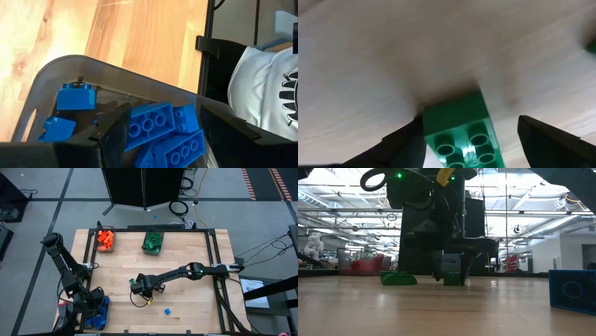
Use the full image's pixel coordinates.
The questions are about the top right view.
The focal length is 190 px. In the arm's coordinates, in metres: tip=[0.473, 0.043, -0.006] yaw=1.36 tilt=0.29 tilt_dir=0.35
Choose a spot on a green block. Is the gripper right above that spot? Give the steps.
Green block: pixel (464, 139)
Spot straight below the gripper: (473, 122)
Gap right in the image: about -0.008 m
Gap up in the image: about 0.005 m, after correcting for the viewing angle (in raw pixels, the point is below the landing spot)
Image right, in the arm's axes = (cos(yaw), sin(yaw)) = (cos(1.36), sin(1.36)) = (0.209, 0.978)
Image up, in the arm's axes = (-sin(yaw), cos(yaw)) = (-0.978, 0.209)
Move = gap right * image right + gap up * image up = -0.008 * (0.209, 0.978) + 0.005 * (-0.978, 0.209) = (-0.007, -0.007) m
Goal = tip + move = (0.473, 0.043) + (-0.007, -0.007) = (0.466, 0.036) m
Length of the move = sqrt((-0.007)^2 + (-0.007)^2) = 0.010 m
Lined up (within 0.02 m)? 0.010 < 0.02, so yes
